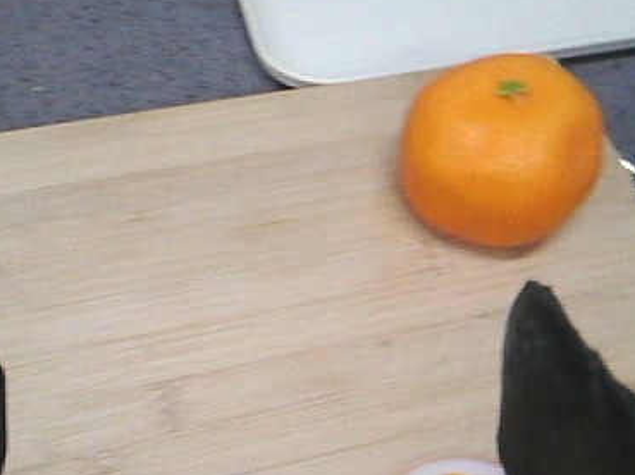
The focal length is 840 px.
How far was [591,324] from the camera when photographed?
12.22 inches

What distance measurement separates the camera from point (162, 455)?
0.268 m

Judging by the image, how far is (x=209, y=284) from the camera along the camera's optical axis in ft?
1.010

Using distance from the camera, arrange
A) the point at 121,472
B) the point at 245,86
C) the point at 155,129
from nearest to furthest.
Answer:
the point at 121,472, the point at 155,129, the point at 245,86

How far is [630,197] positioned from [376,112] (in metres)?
0.109

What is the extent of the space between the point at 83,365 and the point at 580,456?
0.218 meters

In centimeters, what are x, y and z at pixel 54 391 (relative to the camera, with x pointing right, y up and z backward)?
(-8.7, -5.1, -27.8)

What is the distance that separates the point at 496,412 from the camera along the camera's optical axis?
0.942ft

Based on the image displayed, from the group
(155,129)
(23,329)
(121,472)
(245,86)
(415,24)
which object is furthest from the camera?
(415,24)

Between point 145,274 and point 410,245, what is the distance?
10.1 centimetres

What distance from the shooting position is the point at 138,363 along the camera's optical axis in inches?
11.26

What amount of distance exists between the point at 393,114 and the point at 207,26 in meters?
0.115

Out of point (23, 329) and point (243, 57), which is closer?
point (23, 329)

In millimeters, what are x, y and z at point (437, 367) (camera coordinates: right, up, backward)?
(41, -44, -295)

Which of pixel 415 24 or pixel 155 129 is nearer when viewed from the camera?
pixel 155 129

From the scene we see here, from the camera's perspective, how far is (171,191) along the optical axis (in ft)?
1.089

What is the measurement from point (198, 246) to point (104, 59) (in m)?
0.134

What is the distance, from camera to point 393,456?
0.900 feet

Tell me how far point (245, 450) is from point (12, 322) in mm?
93

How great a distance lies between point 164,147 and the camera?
346 mm

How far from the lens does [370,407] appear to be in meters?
0.284

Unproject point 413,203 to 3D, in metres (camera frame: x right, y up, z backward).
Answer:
(0.036, 0.013, -0.321)

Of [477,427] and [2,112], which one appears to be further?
[2,112]
